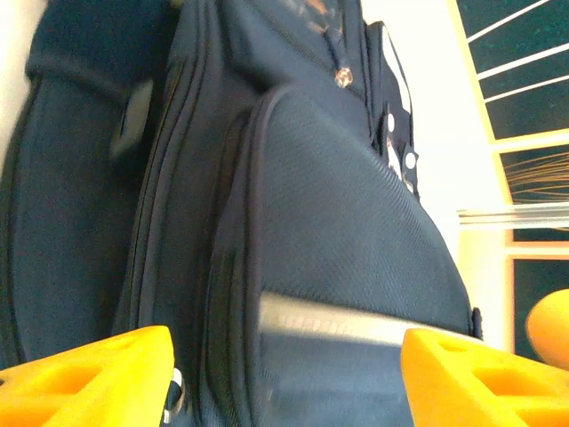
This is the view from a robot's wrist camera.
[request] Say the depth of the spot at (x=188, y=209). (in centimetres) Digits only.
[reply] 13.3
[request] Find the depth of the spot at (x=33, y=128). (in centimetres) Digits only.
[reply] 16.5
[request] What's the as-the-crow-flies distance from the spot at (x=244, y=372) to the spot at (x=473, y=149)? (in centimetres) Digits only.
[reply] 72.0
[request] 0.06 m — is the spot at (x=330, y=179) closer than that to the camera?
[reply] no
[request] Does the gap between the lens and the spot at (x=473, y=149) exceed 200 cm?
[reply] no
